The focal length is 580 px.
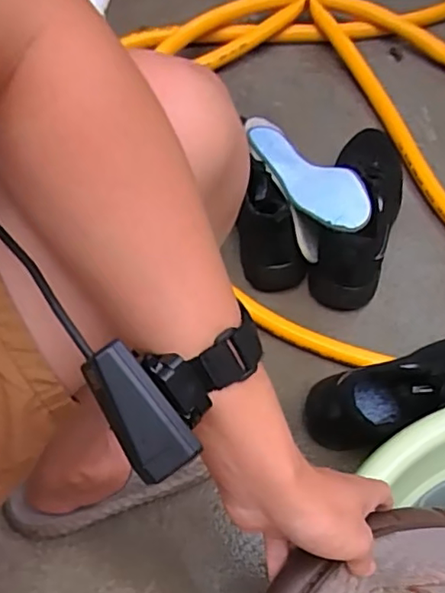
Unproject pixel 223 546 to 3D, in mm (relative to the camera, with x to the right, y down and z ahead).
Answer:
(1, 314, 682)

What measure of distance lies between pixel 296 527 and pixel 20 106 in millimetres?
250

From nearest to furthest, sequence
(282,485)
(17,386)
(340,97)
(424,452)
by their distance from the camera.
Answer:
(282,485) → (17,386) → (424,452) → (340,97)

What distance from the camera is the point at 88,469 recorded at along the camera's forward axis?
0.60m

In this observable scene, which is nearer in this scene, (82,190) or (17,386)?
(82,190)

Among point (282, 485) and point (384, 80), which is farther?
point (384, 80)

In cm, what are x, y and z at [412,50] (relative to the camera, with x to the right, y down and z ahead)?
(34.4, -43.1, 115.3)

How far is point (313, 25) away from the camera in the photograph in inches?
45.74

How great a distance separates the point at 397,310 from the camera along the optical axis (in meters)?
0.85

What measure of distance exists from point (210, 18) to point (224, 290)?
0.96m

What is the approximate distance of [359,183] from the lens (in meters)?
0.82

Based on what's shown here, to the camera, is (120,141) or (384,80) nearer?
(120,141)

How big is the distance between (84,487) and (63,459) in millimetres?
57

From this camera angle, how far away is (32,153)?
0.887 feet

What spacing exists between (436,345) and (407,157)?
35.5 cm

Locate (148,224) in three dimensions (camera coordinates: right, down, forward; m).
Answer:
(-0.035, -0.031, 0.283)

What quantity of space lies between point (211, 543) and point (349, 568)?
36.2 centimetres

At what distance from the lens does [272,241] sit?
32.72 inches

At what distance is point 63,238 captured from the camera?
29.6cm

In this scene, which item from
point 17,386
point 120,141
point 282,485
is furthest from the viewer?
point 17,386

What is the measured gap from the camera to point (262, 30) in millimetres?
1151

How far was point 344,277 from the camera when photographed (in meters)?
0.81

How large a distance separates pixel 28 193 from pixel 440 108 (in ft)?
3.02
